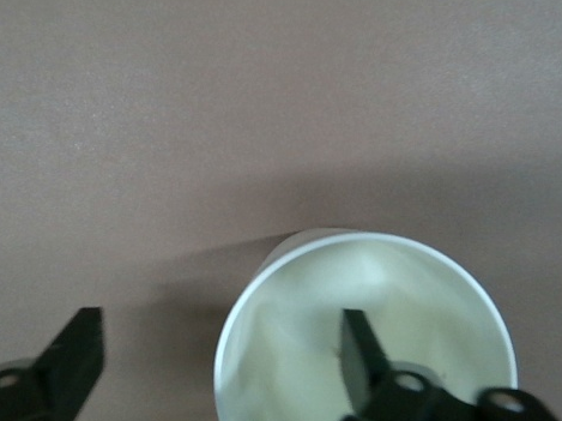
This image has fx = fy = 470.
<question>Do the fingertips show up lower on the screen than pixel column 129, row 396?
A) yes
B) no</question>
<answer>B</answer>
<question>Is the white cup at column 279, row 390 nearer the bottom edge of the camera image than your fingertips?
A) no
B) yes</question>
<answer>B</answer>
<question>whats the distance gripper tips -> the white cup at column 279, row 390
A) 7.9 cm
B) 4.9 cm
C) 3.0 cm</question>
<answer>C</answer>
